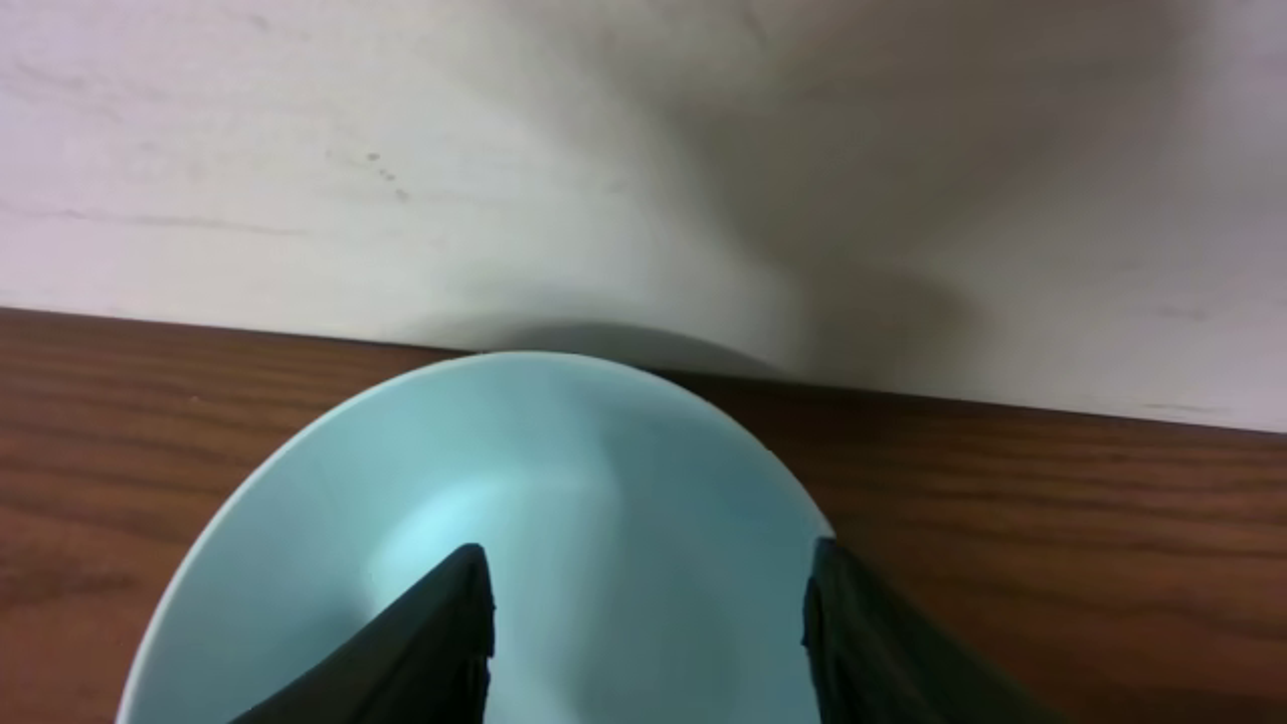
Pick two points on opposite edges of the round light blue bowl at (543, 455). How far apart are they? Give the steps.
Actual size ≈ 10.6 cm
Opposite edges: (200, 537), (815, 537)
Apparent size = 815 - 200 = 615 px
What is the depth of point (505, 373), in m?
0.13
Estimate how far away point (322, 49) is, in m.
0.09
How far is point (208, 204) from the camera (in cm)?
12.5
